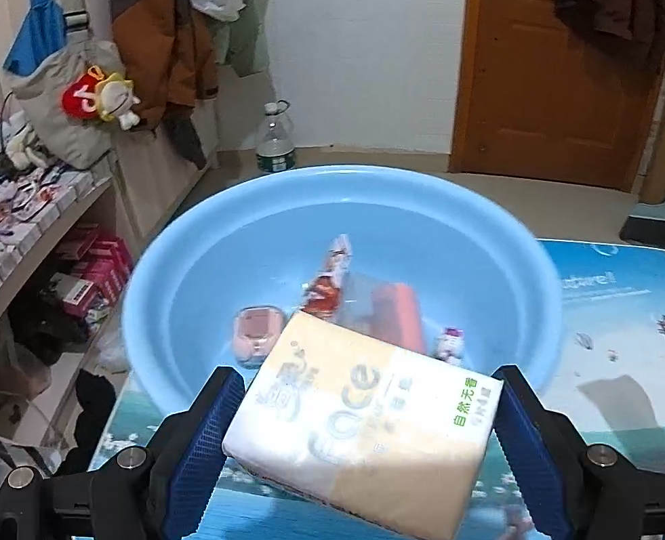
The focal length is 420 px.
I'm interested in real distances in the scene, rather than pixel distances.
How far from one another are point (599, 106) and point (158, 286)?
1.763m

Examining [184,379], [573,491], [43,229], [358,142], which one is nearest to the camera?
[573,491]

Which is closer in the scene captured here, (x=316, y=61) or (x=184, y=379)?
(x=184, y=379)

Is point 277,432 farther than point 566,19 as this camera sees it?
No

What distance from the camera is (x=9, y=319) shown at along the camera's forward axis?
79.4 centimetres

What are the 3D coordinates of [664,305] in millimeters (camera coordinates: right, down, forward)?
(334, 38, 323)

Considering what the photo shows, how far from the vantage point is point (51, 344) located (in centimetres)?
89.7

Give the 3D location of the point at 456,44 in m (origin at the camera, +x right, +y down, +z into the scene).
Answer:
(0.446, -0.839, 1.337)

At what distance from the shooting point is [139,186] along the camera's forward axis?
114.4cm

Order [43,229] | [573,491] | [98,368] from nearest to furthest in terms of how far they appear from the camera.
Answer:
1. [573,491]
2. [43,229]
3. [98,368]

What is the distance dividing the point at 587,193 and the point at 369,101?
1.017 m

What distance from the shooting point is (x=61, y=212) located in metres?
0.812

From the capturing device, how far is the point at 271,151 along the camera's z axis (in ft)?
5.168

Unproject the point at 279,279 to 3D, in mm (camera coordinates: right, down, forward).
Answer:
(-43, 8, 337)

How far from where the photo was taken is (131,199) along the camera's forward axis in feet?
3.660

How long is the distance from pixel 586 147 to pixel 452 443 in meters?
1.829

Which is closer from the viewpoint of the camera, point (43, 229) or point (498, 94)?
point (43, 229)

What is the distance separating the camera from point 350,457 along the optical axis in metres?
0.093

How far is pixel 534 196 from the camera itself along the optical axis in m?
1.536

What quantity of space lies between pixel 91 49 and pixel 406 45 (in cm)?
108.6

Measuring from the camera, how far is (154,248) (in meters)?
0.256

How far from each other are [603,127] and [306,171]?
165.7cm

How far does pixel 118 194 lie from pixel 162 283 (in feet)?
3.154
